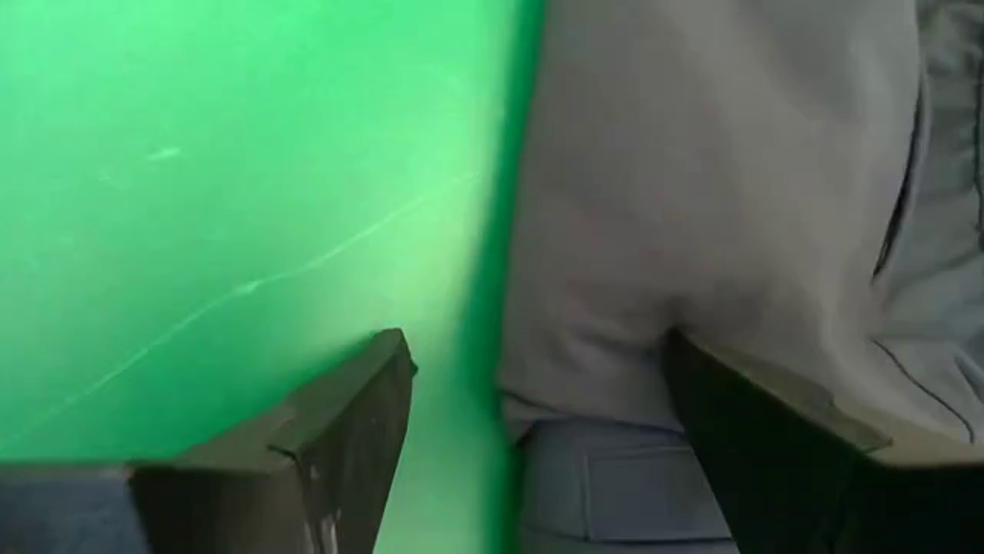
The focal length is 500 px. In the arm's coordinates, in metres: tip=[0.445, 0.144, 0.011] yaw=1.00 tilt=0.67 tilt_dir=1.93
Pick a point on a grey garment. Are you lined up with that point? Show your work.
Grey garment: pixel (723, 128)
Spot straight below the gripper: (540, 363)
Offset right in the image ≈ 0.038 m
Offset up in the image ≈ 0.054 m
Image right, in the arm's axes = (cos(yaw), sin(yaw)) = (cos(1.00), sin(1.00)) = (0.540, 0.841)
Image up, in the arm's axes = (-sin(yaw), cos(yaw)) = (-0.841, 0.540)
Move = offset right * image right + offset up * image up = 0.038 * (0.540, 0.841) + 0.054 * (-0.841, 0.540) = (-0.025, 0.061) m
Target = tip + move = (0.445, 0.144) + (-0.025, 0.061) = (0.420, 0.205) m
Length of the move = sqrt((-0.025)^2 + 0.061^2) = 0.066 m
Lined up (within 0.02 m)? 0.066 >= 0.02, so no
